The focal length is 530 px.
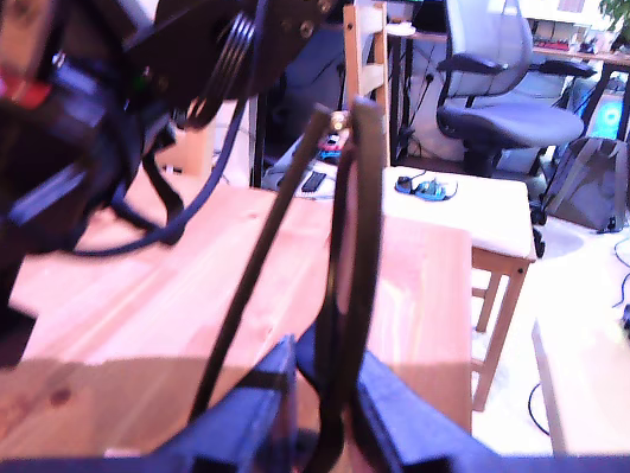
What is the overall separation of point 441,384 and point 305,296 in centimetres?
12.4

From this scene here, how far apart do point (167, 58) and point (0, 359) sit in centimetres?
12.3

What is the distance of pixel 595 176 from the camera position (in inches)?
75.76

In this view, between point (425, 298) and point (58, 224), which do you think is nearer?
point (58, 224)

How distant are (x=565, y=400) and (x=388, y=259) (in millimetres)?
196

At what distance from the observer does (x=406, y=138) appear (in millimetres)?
2197

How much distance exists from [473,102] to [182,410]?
1777 millimetres

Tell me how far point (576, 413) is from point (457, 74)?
5.471 ft

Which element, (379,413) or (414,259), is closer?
(379,413)

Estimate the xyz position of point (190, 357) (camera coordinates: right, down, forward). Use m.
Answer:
(-0.077, 0.075, 0.331)

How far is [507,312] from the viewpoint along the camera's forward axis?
1.084 m

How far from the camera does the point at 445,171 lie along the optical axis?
2050 mm

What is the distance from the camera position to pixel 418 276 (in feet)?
1.486

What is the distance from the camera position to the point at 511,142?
1645 millimetres

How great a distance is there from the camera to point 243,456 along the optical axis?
8.0cm

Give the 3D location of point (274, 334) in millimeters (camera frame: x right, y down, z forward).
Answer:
(-27, 66, 361)

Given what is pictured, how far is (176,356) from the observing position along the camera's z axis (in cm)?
33.1

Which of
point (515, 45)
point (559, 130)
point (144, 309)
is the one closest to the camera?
point (144, 309)

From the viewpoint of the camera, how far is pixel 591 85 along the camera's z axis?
199.1 centimetres

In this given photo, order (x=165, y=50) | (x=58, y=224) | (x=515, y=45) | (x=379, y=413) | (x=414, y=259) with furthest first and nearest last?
(x=515, y=45), (x=414, y=259), (x=165, y=50), (x=58, y=224), (x=379, y=413)

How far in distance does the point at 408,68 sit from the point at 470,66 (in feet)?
1.607

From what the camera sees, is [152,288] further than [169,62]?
Yes

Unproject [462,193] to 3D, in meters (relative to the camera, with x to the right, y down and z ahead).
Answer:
(0.325, -0.094, 1.195)
